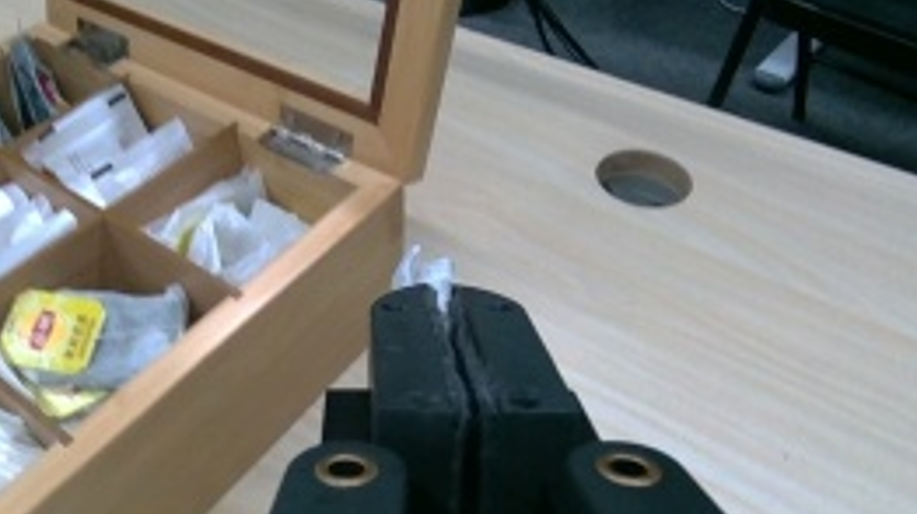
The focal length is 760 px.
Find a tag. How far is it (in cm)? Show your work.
Position in the image: (50, 326)
Opposite edges: (5, 326), (96, 337)
Span in pixels = sqrt((96 - 5)**2 + (337 - 326)**2) = 92 px
Actual span ~ 3.1 cm
Depth = focal length * actual span / span in pixels = 760 * 3.1 / 92 = 25.6 cm
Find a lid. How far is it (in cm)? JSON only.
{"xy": [320, 43], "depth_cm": 30.8}
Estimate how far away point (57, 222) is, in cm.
28.1
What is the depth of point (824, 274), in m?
0.356
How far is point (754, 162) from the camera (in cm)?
41.4
